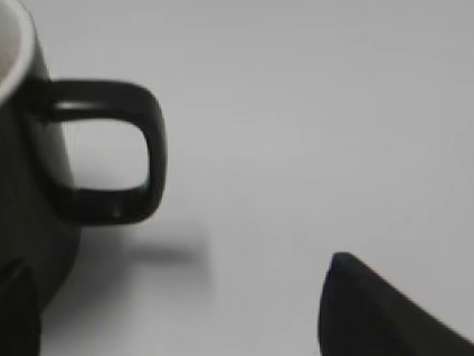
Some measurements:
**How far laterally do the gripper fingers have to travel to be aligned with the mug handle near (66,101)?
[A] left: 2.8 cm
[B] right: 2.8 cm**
[A] left: 2.8 cm

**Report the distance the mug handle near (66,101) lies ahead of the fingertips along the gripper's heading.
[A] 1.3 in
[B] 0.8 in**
[A] 1.3 in

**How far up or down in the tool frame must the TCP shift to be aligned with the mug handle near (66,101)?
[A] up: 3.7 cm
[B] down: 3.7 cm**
[A] up: 3.7 cm

